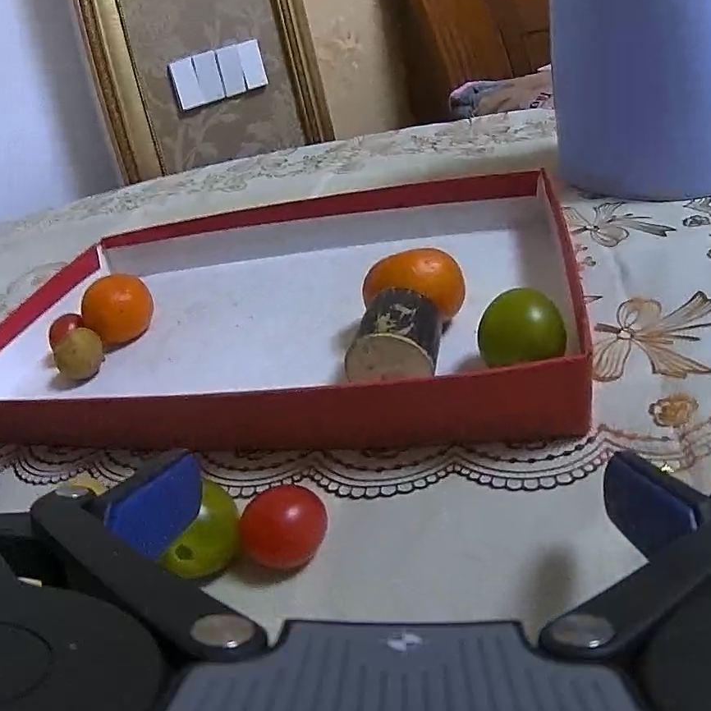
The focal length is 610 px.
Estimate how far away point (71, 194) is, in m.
0.998
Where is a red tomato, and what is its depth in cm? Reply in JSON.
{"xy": [281, 525], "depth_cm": 17.0}
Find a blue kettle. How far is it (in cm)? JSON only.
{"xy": [653, 23], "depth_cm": 33.2}
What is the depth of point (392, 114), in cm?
129.5
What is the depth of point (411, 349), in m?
0.223
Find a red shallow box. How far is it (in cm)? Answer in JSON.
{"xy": [273, 419], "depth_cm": 21.3}
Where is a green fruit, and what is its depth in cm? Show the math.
Pixel: (520, 326)
Endpoints: (477, 332), (564, 319)
Size in the image = sqrt((564 - 477)**2 + (332 - 319)**2) = 88 px
Actual size ~ 3.4 cm
Depth = focal length * actual size / size in the image = 610 * 3.4 / 88 = 23.6 cm
